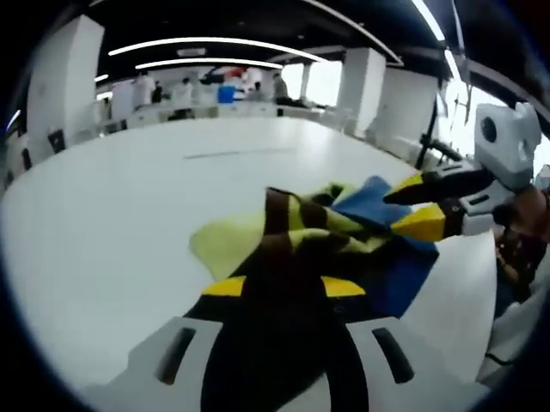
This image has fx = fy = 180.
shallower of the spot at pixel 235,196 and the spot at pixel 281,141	spot at pixel 235,196
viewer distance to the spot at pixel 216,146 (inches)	16.9
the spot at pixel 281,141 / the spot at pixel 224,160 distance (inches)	9.3
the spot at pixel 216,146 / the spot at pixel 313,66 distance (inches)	246.9
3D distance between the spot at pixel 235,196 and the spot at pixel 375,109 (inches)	193.9
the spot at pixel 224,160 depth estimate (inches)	14.1
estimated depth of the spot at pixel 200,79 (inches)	180.4
